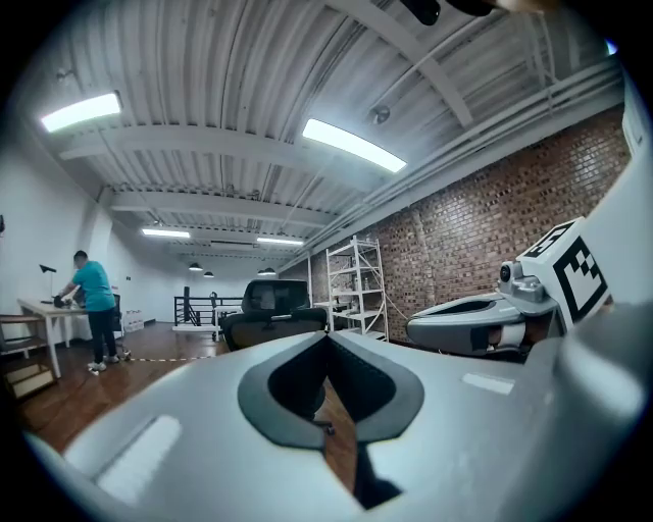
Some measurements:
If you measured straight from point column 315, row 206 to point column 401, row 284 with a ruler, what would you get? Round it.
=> Around 256 centimeters, point to point.
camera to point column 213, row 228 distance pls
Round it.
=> Point column 213, row 228 sits about 413 centimeters away.
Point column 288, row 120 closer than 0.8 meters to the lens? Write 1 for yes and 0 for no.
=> 0
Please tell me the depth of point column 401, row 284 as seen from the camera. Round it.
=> Estimated at 254 centimeters.
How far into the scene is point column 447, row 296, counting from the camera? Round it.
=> I'd say 184 centimeters.
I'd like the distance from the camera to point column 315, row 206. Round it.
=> I'd say 358 centimeters.
